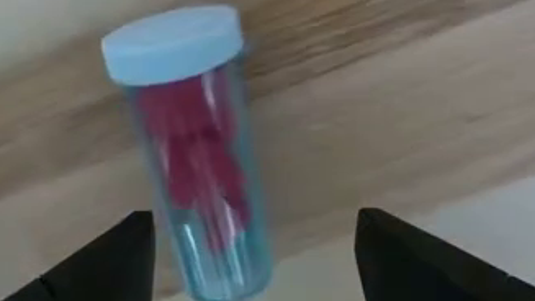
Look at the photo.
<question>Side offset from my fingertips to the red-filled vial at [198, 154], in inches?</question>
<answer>0.5 in left.</answer>
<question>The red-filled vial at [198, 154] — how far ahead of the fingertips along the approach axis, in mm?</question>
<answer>6 mm.</answer>
